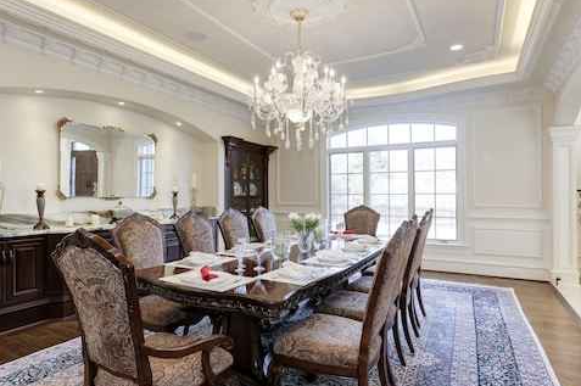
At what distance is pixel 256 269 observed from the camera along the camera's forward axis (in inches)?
95.4

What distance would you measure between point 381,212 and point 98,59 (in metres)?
4.88

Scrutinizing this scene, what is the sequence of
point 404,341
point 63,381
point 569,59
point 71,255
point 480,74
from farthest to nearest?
point 480,74 → point 569,59 → point 404,341 → point 63,381 → point 71,255

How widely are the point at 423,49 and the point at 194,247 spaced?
3.46m

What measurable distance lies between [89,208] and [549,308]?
5.22m

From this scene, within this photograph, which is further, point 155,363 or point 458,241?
point 458,241

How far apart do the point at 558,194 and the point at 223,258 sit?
4702 millimetres

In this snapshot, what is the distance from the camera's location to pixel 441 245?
608cm

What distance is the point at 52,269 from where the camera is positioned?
3563mm

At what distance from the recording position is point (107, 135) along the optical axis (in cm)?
453

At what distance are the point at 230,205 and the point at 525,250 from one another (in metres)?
4.40

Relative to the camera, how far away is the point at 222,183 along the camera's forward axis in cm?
594

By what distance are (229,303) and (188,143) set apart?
14.3 ft

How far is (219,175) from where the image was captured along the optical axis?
5917mm

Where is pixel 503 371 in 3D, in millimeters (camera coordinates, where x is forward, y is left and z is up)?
(2621, -1436, -1213)

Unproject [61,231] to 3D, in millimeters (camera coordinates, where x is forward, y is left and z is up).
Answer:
(3584, 2263, -383)

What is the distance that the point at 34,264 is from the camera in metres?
3.44

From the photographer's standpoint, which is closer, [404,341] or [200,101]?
[404,341]

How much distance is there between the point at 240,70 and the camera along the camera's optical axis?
5030mm

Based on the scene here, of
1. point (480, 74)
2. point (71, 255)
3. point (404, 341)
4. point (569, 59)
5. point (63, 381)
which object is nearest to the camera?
point (71, 255)

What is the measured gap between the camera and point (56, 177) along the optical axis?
4.00 metres

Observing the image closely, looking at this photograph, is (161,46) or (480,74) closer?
(161,46)

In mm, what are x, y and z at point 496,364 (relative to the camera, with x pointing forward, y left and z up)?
(2721, -1441, -1209)
